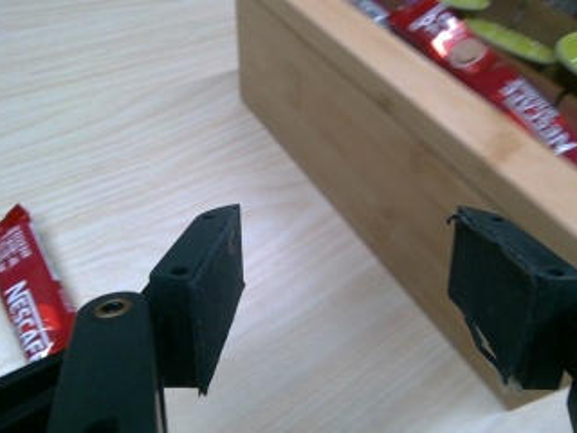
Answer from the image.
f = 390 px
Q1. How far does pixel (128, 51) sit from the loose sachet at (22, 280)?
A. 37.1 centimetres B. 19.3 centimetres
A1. B. 19.3 centimetres

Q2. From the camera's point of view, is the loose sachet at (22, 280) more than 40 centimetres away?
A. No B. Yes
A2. A. No

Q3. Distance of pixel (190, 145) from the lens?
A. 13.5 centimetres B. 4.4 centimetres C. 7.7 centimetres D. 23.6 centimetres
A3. D. 23.6 centimetres

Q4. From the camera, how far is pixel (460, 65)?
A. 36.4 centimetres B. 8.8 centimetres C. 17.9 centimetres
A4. C. 17.9 centimetres

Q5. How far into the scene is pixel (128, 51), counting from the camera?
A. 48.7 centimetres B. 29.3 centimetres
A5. B. 29.3 centimetres

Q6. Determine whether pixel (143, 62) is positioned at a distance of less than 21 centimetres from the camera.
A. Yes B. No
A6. B. No

